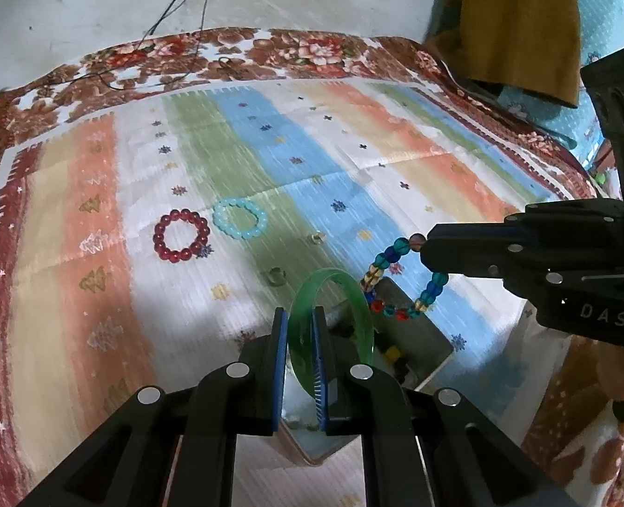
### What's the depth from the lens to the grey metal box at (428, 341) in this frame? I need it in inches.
Maybe 8.7 in.

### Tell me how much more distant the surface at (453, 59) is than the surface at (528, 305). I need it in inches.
My estimate is 27.7 in.

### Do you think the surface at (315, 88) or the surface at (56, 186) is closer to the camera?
The surface at (56, 186), by the look of it.

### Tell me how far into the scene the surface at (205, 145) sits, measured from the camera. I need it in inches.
About 17.0 in from the camera.

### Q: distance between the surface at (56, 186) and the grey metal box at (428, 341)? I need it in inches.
My estimate is 21.6 in.

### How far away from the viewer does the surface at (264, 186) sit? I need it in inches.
Maybe 15.4 in.

